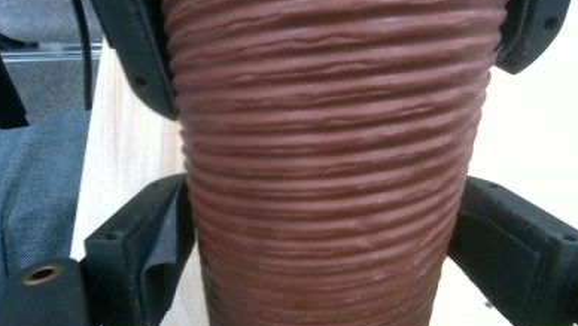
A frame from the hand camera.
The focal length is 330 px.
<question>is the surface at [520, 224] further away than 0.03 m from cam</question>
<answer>Yes.</answer>
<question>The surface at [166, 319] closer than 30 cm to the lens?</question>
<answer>Yes.</answer>
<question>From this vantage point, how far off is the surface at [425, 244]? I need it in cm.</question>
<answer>Around 6.6 cm.</answer>
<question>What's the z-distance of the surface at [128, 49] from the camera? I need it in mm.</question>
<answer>Around 71 mm.</answer>
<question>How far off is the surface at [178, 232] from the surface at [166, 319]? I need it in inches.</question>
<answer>Around 3.4 in.</answer>
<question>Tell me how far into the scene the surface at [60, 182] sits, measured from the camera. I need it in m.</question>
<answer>Around 0.217 m.</answer>
